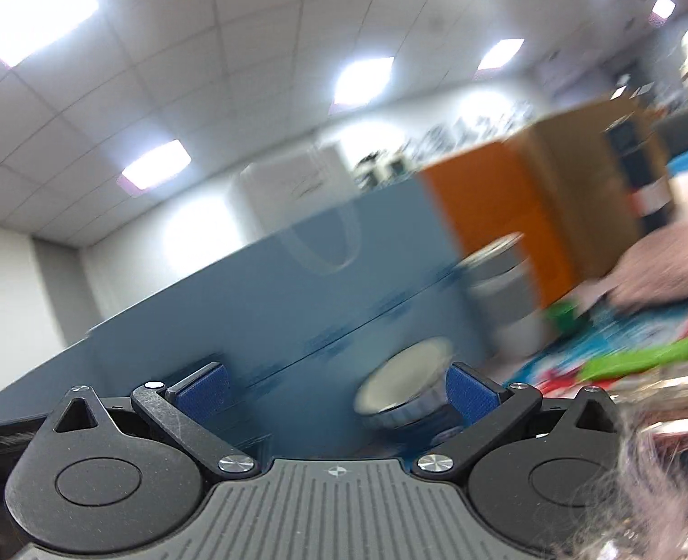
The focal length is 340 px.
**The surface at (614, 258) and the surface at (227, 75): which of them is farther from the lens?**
the surface at (227, 75)

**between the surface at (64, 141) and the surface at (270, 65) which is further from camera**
the surface at (270, 65)

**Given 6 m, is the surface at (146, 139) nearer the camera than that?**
yes

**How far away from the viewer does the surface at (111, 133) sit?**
about 1.94 m

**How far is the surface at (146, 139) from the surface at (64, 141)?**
about 0.78 m

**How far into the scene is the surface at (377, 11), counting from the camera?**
about 2.05 m

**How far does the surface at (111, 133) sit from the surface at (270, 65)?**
about 1.35 m

